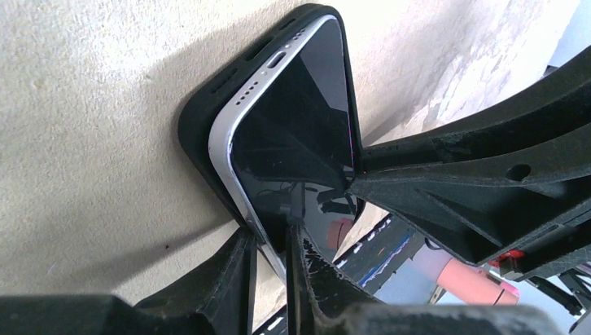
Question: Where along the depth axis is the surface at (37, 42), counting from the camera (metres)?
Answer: 0.076

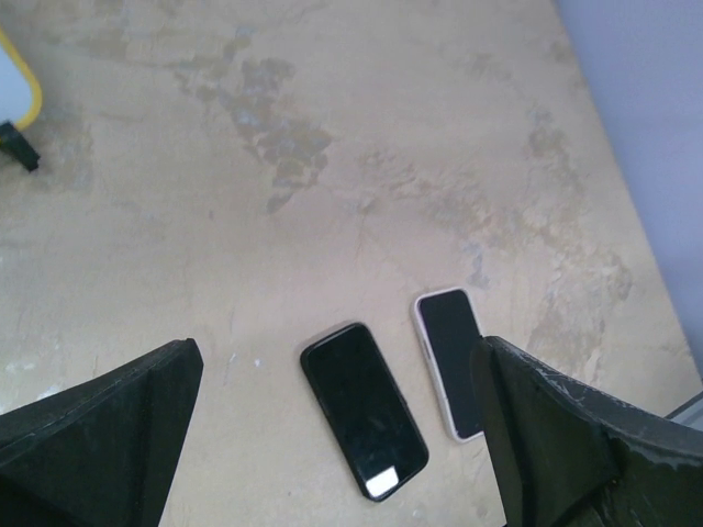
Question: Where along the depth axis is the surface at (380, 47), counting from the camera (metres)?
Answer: 0.566

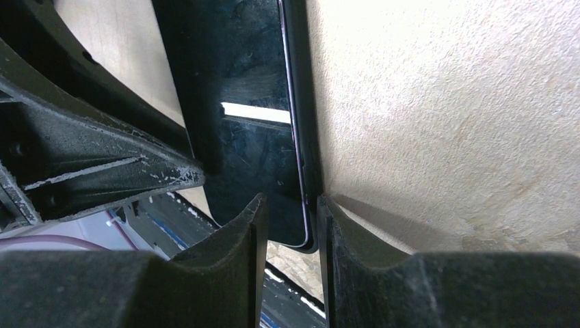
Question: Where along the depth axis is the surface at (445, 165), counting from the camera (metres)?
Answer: 0.110

